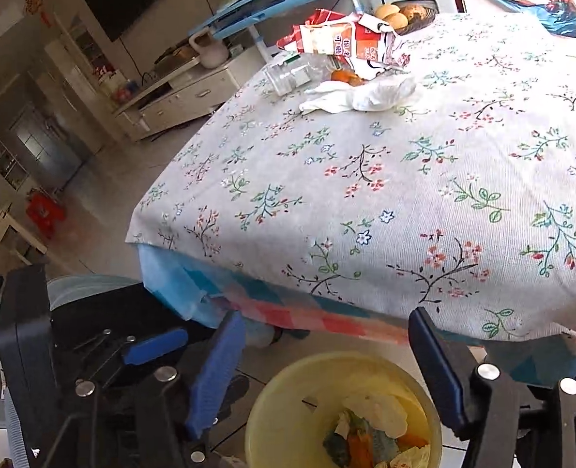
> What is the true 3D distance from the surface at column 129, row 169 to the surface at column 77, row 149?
Best guess: 274.4 cm.
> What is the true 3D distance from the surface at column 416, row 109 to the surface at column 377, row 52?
Best guess: 11.4 cm.
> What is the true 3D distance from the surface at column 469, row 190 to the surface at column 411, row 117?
Best guess: 10.3 cm.
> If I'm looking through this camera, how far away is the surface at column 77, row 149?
Its depth is about 376.0 cm.
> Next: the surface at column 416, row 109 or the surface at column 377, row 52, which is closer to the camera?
That's the surface at column 416, row 109.
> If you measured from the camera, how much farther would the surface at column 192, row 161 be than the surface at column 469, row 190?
Close to 21.5 cm.
